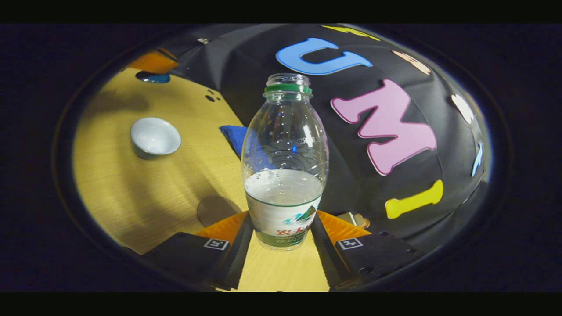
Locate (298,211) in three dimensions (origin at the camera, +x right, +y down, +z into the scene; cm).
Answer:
(1.5, 3.3, 10.0)

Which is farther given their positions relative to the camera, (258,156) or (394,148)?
(394,148)

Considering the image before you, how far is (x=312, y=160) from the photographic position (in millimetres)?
89

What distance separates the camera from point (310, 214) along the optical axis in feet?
0.358

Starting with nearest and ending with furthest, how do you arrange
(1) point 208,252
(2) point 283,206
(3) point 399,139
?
(1) point 208,252 → (2) point 283,206 → (3) point 399,139

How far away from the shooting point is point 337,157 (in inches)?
21.16

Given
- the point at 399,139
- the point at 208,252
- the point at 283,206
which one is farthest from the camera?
the point at 399,139

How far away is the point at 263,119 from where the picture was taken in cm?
8.7

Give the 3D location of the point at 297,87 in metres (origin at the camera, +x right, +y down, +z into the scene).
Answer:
(0.013, -0.063, 0.080)

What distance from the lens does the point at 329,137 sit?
526 mm

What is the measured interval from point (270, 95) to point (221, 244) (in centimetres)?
11.6

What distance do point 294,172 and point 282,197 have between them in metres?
0.021

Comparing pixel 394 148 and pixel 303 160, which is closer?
pixel 303 160

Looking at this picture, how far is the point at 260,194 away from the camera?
98mm

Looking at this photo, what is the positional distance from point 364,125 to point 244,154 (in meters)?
0.529

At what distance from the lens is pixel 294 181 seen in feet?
0.299

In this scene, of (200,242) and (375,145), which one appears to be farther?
(375,145)

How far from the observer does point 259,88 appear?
56.9 centimetres

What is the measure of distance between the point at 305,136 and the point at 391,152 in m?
0.546

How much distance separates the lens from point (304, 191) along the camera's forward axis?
9.4cm

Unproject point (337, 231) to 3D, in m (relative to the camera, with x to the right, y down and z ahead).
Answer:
(0.048, 0.053, 0.099)

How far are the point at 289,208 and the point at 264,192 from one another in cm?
2.2

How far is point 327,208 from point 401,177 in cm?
38.0
